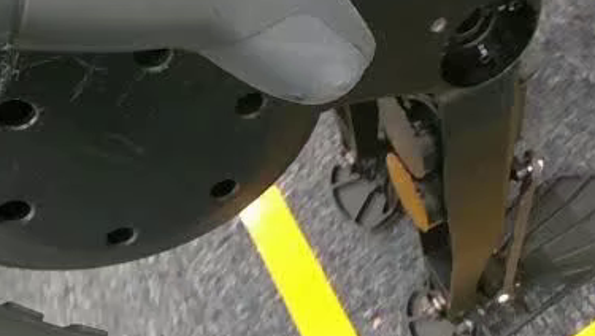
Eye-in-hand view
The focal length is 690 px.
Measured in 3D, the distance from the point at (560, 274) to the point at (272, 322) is 34 cm.
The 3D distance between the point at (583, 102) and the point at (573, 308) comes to 21 cm.
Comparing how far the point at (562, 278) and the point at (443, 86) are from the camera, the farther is the point at (562, 278).
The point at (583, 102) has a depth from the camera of 66 cm.
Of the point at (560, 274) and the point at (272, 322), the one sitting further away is the point at (272, 322).
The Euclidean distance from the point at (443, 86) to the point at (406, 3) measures 6 cm.
